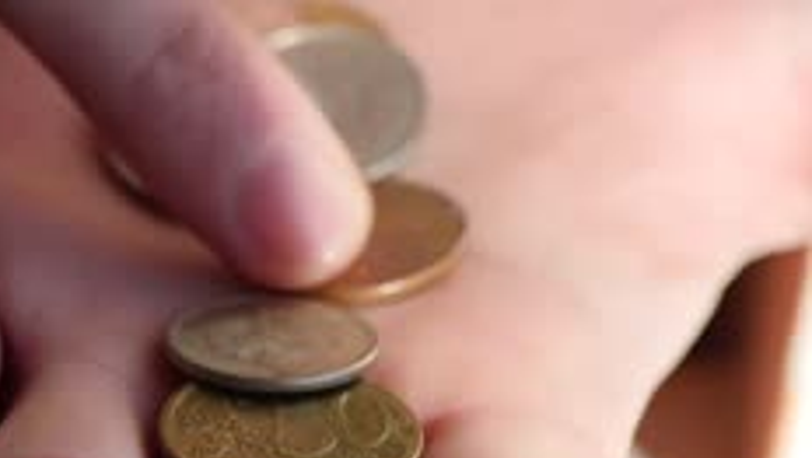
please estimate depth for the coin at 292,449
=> 28 centimeters
